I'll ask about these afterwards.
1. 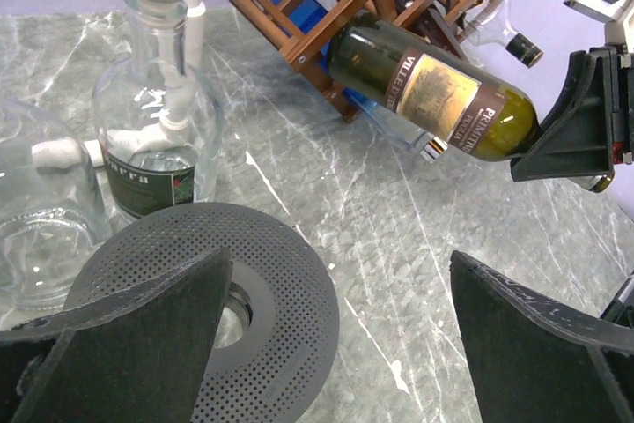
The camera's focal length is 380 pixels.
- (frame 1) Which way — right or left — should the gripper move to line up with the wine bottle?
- Right.
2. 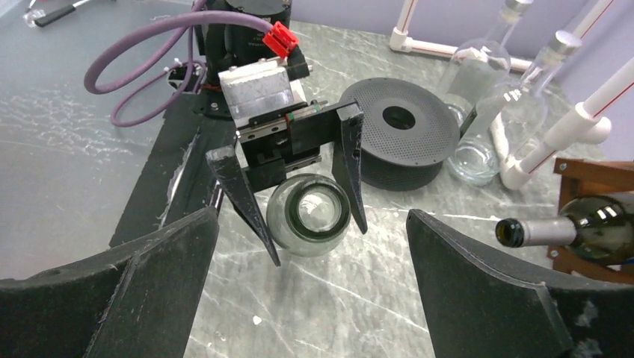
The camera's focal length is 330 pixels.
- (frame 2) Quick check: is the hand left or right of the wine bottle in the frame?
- Left.
